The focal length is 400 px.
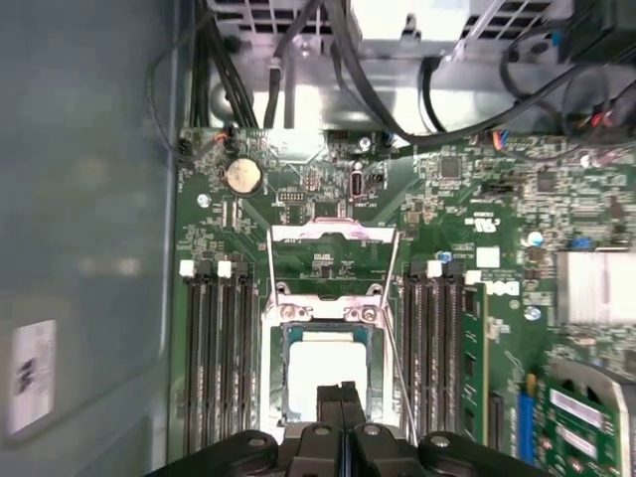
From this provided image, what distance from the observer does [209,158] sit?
0.769ft

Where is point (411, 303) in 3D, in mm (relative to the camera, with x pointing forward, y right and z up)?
(228, 55, -35)

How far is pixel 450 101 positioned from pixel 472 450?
8.46 inches

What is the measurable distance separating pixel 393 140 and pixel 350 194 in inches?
1.52

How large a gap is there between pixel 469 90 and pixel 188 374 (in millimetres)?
245

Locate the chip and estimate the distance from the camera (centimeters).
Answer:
(323,359), 22.0 centimeters

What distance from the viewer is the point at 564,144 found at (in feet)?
0.780

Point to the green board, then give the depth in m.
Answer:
(437,204), 0.235 m

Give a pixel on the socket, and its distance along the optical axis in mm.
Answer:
[273, 359], 226 mm

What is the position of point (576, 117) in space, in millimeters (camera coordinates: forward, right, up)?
(242, 162, 78)

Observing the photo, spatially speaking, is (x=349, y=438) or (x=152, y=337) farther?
(x=152, y=337)

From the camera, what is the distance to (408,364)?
0.226 meters

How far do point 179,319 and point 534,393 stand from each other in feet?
0.668

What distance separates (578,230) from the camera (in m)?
0.235

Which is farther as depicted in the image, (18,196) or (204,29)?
(204,29)

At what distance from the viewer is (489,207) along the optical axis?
0.771ft

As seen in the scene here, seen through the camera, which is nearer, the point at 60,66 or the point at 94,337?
the point at 60,66

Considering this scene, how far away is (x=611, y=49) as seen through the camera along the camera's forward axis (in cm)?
17.8

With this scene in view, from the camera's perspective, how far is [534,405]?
216 mm

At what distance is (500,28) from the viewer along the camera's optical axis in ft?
0.769
